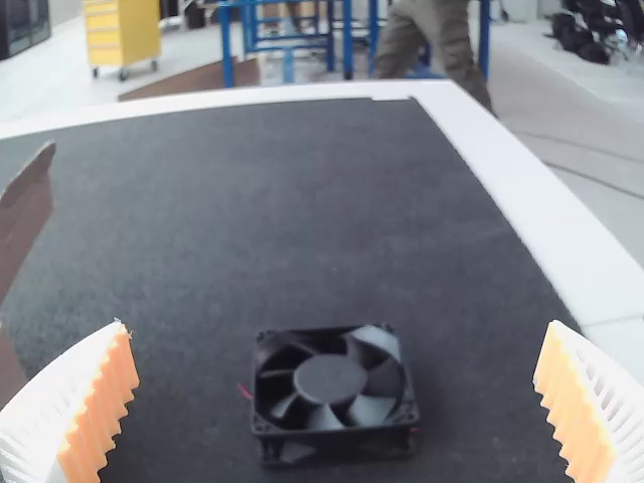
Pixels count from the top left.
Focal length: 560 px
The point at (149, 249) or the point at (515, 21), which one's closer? The point at (149, 249).
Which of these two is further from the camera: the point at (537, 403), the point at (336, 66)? The point at (336, 66).
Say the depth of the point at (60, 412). Around 9.5 centimeters.
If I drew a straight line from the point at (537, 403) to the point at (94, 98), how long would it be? Around 443.6 centimeters.
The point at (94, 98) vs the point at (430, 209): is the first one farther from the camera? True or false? True.
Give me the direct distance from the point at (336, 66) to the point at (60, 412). Around 456.4 centimeters.
